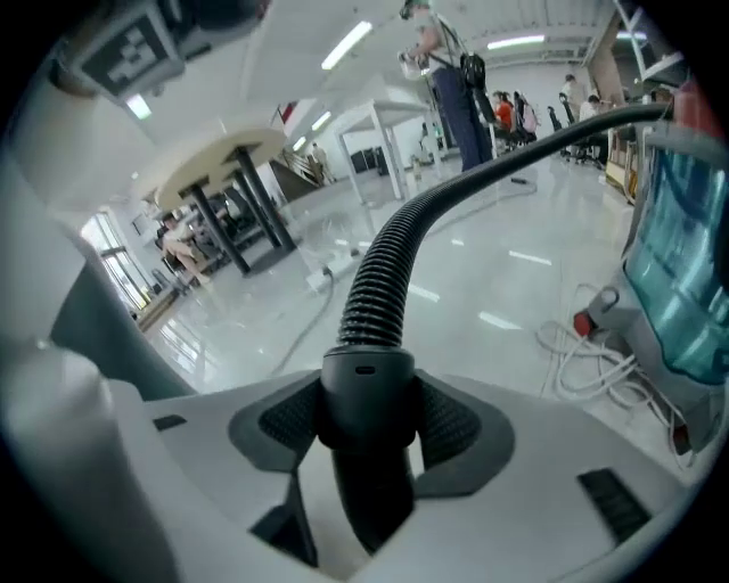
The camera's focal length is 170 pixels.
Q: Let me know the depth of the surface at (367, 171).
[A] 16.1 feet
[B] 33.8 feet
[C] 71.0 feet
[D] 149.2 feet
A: A
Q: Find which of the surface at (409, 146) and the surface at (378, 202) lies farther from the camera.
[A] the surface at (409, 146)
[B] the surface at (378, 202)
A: A
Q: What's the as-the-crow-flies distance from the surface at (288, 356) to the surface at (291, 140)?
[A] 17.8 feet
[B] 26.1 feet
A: B
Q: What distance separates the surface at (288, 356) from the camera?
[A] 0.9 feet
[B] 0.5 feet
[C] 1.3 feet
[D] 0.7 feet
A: C
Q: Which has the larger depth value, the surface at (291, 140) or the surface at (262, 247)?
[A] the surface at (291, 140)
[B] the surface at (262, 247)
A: A
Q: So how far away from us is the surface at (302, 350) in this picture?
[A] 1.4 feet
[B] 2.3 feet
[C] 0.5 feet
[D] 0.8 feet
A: A
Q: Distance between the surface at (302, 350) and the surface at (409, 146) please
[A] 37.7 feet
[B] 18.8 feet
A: B
